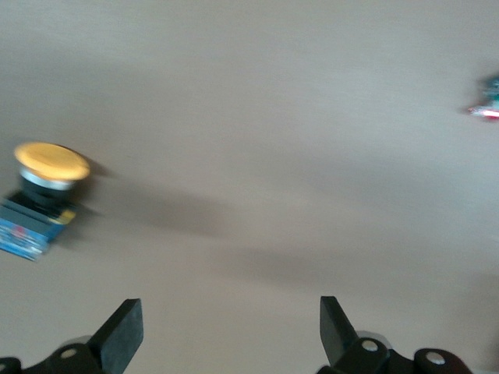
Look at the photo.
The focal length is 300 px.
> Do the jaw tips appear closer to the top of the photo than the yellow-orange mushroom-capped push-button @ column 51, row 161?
no
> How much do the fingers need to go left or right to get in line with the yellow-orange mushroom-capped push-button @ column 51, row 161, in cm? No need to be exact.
left: 12 cm
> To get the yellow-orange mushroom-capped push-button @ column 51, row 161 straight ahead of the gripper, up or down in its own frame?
up
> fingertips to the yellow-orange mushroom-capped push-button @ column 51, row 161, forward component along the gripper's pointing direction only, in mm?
roughly 41 mm
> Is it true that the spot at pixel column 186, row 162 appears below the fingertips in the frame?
no
